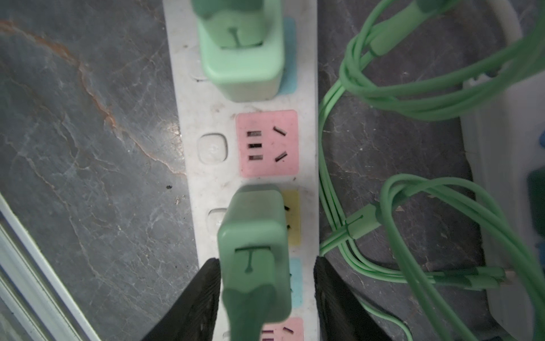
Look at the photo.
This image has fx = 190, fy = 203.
[request] Suppose a haze effect is added that grows stronger toward the top of the picture; which of the lighter green adapter at pixel [242, 59] or the pink socket at pixel [266, 143] looks hazier?
[reply] The lighter green adapter.
[request] A shout from the camera bounces off each object. Which of the lighter green adapter at pixel [242, 59] or the pink socket at pixel [266, 143] sends its echo back quicker?
[reply] The lighter green adapter.
[request] In a depth image where larger numbers mean farther from the camera, which would have the larger value, the pink socket at pixel [266, 143] or the lighter green adapter at pixel [242, 59]?
[reply] The pink socket.
